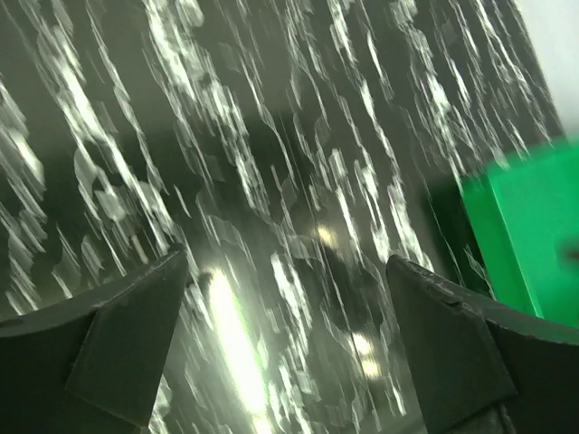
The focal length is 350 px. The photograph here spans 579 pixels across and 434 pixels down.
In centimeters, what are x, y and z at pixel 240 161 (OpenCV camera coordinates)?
(-5.4, -6.3, 37.6)

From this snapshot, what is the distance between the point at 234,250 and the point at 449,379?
0.284 metres

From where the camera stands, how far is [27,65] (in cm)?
31.6

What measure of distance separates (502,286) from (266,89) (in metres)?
0.394

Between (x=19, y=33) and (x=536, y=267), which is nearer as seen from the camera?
(x=19, y=33)

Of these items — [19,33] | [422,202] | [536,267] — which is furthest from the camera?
[536,267]

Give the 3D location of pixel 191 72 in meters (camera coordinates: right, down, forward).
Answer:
(-0.105, -0.156, 0.371)

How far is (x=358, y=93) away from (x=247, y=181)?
0.194 m

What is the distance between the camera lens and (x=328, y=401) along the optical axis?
37.0 centimetres

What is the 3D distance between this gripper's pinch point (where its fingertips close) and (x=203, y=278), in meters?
0.214

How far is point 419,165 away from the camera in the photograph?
0.467 metres

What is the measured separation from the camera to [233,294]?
0.351 meters

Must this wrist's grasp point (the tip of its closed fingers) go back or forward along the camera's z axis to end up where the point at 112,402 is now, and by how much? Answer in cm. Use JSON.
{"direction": "back", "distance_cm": 5.7}

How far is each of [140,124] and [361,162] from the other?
9.91 inches

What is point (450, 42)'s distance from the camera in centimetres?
52.9

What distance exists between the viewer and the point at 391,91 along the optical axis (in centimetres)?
47.0

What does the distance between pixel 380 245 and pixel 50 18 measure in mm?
412

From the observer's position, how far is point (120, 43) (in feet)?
1.147

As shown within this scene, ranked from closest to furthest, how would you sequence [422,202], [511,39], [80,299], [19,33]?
1. [80,299]
2. [19,33]
3. [422,202]
4. [511,39]

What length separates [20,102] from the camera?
1.014ft

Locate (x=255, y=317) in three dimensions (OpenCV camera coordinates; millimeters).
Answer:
(-36, 98, 356)

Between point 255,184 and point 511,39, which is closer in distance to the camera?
point 255,184

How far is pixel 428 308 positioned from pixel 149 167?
304 mm

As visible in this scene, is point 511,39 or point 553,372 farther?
point 511,39

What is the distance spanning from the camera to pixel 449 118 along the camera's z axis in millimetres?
502

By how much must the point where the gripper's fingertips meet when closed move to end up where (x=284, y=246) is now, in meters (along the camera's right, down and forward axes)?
(-0.005, 0.009, 0.230)

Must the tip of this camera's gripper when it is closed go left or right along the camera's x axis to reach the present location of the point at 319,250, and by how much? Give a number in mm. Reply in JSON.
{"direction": "right", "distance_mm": 34}
